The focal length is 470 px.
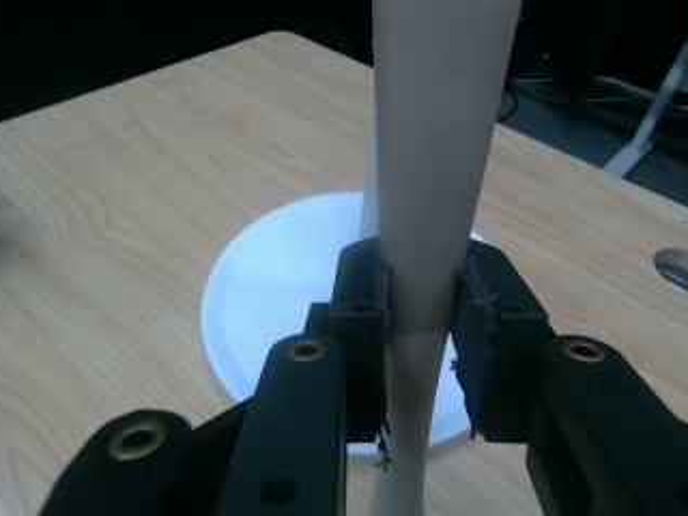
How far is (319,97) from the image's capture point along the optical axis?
1.674ft

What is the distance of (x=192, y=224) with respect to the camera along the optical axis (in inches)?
14.42

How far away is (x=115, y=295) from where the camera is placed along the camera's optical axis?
316mm

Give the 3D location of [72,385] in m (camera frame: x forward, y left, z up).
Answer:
(0.271, 0.153, -0.072)

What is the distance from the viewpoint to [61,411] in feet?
0.854

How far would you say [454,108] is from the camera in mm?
67

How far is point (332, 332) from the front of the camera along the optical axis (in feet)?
0.250

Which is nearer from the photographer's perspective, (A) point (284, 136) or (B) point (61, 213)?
(B) point (61, 213)

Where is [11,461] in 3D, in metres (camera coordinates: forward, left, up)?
(0.242, 0.166, -0.102)

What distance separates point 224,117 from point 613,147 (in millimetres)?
1513

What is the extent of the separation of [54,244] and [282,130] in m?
0.220

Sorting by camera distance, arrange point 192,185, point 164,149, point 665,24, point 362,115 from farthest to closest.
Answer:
point 665,24 > point 362,115 > point 164,149 > point 192,185

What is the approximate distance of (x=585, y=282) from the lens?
1.092ft

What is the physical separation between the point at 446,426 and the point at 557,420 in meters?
0.192

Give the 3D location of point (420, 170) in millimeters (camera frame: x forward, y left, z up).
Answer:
(74, -12, 14)

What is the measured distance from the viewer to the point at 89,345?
0.290 metres

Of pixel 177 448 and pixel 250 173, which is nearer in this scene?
pixel 177 448

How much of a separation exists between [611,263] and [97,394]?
1.181 feet

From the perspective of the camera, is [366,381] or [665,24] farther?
[665,24]

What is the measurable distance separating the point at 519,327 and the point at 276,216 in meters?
0.298

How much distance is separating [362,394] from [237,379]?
20.1cm

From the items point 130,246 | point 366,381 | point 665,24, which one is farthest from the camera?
point 665,24

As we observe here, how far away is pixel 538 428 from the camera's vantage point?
0.242 ft
